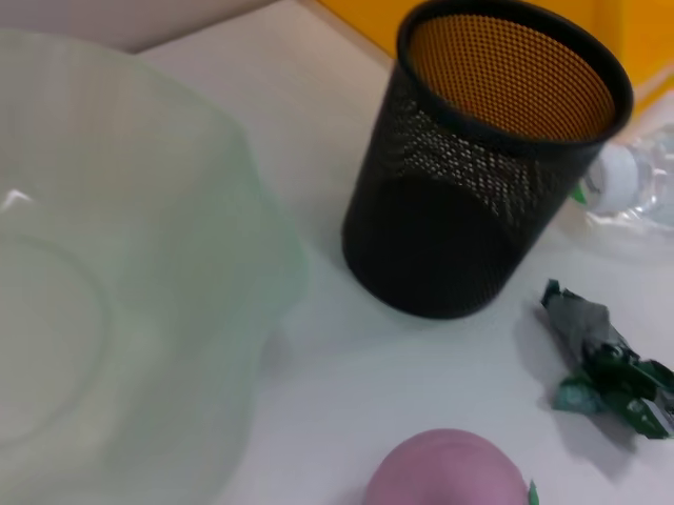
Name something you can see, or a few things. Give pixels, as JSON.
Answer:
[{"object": "mesh cup", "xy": [479, 158]}]

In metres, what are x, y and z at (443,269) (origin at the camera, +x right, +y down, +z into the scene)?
(0.045, 0.006, 0.252)

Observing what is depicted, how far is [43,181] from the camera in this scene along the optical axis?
272 mm

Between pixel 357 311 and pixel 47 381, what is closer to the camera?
pixel 47 381

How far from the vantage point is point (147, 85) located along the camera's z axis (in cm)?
25.3

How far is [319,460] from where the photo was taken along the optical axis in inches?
9.11

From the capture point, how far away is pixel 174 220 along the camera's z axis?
10.07 inches

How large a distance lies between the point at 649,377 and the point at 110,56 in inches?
9.51

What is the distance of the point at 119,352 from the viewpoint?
24.0 centimetres

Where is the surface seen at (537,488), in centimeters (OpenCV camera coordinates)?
(7.7, 8.7, 24.0)

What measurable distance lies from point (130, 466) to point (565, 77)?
0.207 meters

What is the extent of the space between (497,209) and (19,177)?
19.5cm

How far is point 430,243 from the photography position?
0.243 metres

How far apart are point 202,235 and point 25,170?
3.42 inches

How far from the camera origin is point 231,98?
1.116 feet

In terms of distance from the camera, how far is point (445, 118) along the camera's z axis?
20.1cm

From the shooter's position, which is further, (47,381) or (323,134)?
(323,134)

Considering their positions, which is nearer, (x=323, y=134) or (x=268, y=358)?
(x=268, y=358)
